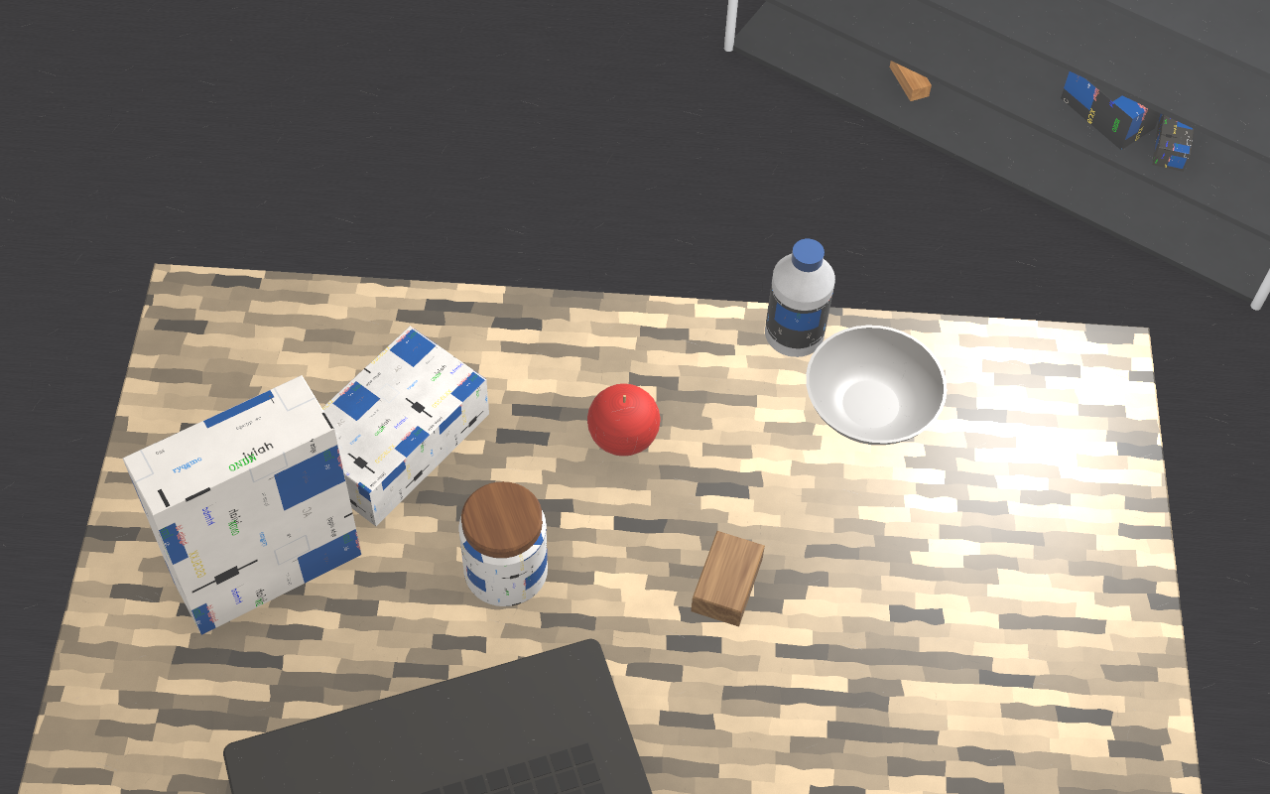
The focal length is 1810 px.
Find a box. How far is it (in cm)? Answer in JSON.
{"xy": [403, 420], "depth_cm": 168.4}
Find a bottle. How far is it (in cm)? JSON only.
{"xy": [800, 300], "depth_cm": 173.2}
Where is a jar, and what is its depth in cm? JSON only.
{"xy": [503, 544], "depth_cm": 156.7}
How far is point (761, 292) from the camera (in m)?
2.604
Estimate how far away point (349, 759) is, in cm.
155.7
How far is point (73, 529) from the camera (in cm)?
236.8
